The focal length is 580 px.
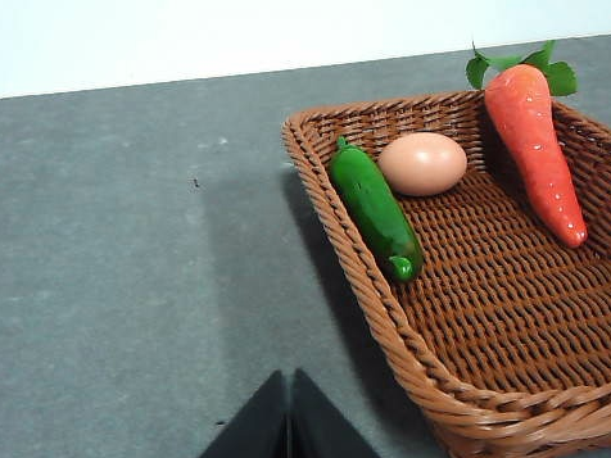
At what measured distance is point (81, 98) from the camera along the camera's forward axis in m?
0.677

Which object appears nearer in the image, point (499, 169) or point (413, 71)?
point (499, 169)

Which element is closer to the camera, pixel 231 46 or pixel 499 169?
pixel 499 169

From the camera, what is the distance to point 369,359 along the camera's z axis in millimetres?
297

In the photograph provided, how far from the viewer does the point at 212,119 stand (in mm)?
602

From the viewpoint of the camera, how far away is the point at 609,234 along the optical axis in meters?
0.345

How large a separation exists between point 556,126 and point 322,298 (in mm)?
207

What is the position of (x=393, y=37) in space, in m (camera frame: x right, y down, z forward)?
(0.112, -0.245, 0.759)

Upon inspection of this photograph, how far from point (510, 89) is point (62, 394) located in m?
0.338

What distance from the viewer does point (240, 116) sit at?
0.606 metres

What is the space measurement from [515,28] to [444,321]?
24.20 inches

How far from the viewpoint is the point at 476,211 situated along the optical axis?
39.8 cm

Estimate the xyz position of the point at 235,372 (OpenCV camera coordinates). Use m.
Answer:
(-0.035, 0.073, 0.292)

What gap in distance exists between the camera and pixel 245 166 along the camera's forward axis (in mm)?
503

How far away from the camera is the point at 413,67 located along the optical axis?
726 mm

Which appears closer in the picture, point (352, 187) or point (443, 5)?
point (352, 187)

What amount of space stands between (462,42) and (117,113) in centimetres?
45.4

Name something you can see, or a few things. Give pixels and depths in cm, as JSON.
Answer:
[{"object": "green cucumber", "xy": [376, 208], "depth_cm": 35.0}, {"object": "tan egg", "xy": [421, 162], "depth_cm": 39.1}, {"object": "basket", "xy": [485, 400], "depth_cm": 18.8}, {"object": "red-orange carrot", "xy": [535, 149], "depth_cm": 38.1}]
